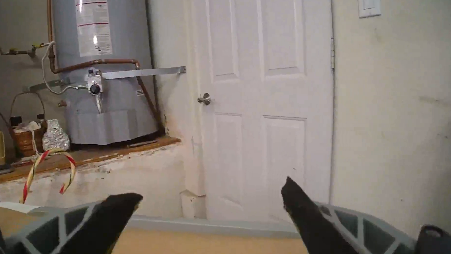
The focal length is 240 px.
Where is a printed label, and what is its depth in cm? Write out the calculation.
Location: (92, 8)
Edges: (76, 24), (108, 21)
Size in the image = sqrt((108 - 76)^2 + (24 - 21)^2) = 32 px
Real size: about 18.7 cm
Depth = focal length * real size / size in the image = 240 * 18.7 / 32 = 140.2 cm
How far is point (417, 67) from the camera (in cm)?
57.3
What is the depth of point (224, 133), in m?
1.319
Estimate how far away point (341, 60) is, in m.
0.755
